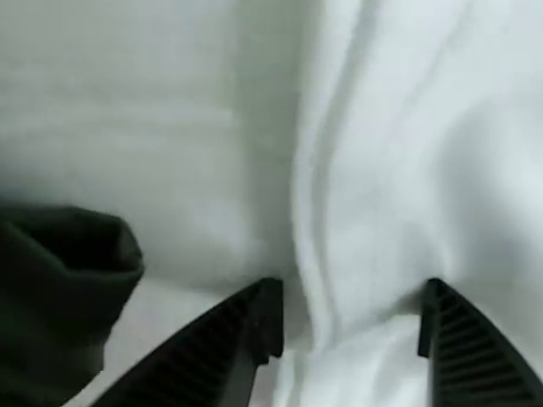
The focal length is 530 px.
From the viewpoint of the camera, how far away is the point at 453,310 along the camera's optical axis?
10.9 cm

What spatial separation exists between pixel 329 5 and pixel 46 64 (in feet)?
0.182

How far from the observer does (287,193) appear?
0.122m

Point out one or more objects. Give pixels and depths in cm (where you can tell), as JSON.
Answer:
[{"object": "dark cloth", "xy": [14, 303]}, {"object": "white shirt", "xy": [458, 152], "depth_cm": 11.2}]

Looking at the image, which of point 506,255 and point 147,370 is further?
point 506,255

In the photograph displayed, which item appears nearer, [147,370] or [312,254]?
[147,370]

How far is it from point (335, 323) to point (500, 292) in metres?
0.042

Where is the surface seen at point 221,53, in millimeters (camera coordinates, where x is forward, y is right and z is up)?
(105, -10, 29)

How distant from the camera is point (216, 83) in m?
0.109

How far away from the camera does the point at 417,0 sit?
0.098 metres

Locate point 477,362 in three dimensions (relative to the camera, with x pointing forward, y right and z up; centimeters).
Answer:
(9.4, 3.8, -2.9)

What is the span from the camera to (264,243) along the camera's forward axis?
132 millimetres

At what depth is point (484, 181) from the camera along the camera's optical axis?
0.114m

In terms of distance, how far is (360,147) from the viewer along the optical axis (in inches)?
4.31

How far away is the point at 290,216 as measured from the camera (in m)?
0.124

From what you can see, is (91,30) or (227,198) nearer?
(91,30)

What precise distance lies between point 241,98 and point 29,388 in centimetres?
7.1
